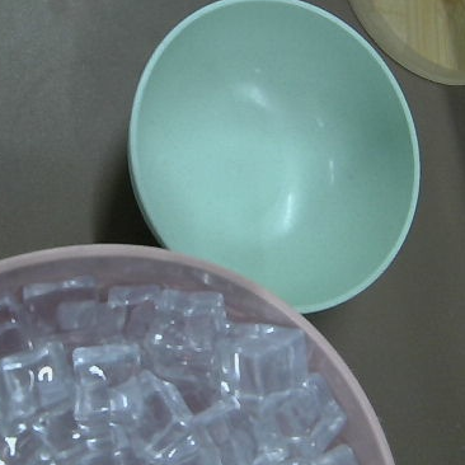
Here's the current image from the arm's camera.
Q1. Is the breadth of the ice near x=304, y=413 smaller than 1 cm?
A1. No

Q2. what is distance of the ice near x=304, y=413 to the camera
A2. 199 mm

